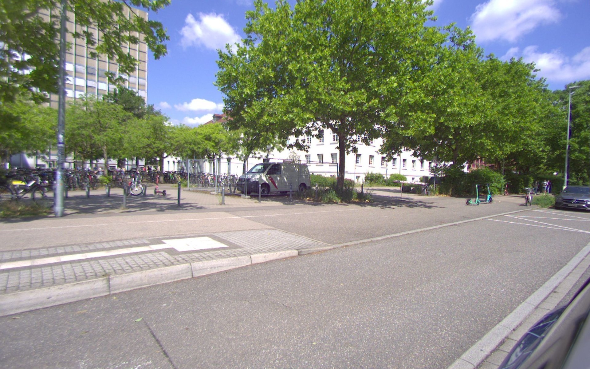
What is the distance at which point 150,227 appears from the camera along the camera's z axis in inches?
259

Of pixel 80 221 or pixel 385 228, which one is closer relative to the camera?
pixel 80 221

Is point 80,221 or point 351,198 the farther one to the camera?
point 351,198

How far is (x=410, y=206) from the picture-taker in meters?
14.4

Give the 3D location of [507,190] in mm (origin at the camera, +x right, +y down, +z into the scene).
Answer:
(21184, 879, 29815)

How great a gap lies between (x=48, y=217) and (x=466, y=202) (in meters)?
19.8

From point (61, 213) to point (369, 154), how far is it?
3743 cm

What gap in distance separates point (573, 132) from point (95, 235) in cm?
3222

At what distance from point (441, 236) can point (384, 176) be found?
37692 mm

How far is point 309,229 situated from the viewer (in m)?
7.77

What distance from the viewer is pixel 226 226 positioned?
734 centimetres

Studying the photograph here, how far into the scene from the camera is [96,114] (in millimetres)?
20261

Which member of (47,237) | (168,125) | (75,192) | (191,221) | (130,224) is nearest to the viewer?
(47,237)

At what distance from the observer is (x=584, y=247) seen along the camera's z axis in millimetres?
7120

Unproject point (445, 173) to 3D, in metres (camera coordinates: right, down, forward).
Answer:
(12.68, -0.61, 25.04)

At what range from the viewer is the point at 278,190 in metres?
17.4

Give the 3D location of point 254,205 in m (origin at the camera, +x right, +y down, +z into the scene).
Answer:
(-1.41, 0.91, 11.81)

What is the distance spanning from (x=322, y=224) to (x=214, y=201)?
5800mm

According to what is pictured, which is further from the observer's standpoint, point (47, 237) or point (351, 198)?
point (351, 198)

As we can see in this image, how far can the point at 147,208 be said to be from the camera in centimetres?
978

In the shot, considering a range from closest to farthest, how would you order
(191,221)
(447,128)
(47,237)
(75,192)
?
(47,237) < (191,221) < (75,192) < (447,128)

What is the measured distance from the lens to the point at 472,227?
9.42 metres

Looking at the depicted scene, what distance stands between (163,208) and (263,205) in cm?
372
